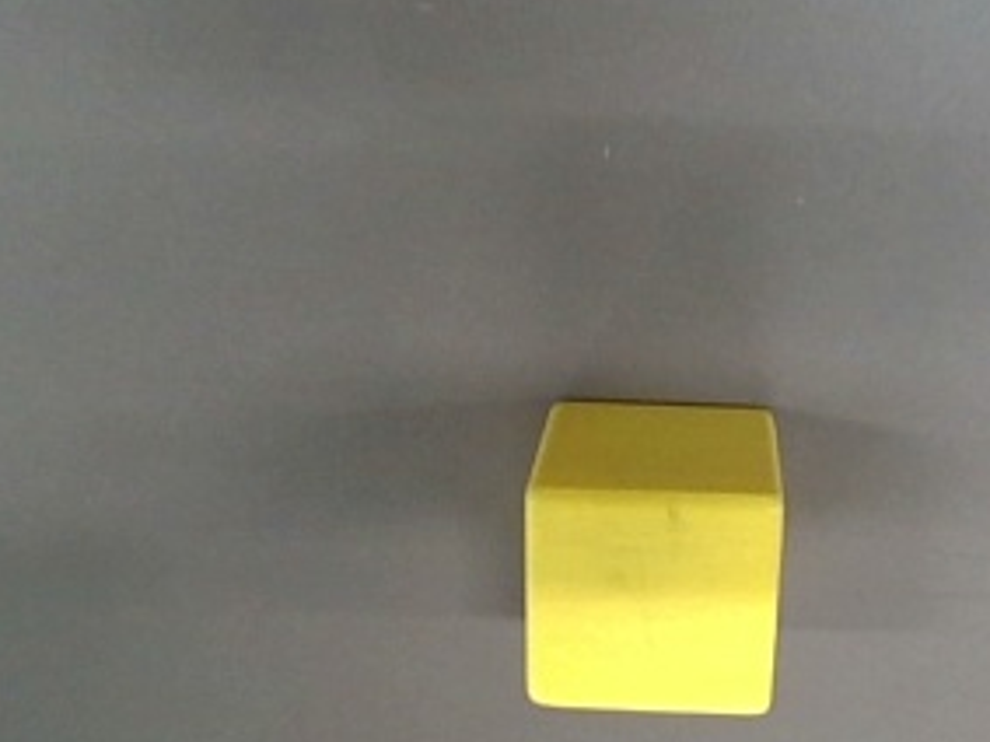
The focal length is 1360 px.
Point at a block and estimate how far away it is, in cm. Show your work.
Position in the image: (652, 561)
Edges: (654, 404), (654, 712)
Apparent size = 712 - 404 = 308 px
Real size: about 6.4 cm
Depth = focal length * real size / apparent size = 1360 * 6.4 / 308 = 28.3 cm
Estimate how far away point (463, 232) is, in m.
0.286
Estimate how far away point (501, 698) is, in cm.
32.5
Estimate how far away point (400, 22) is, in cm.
27.2
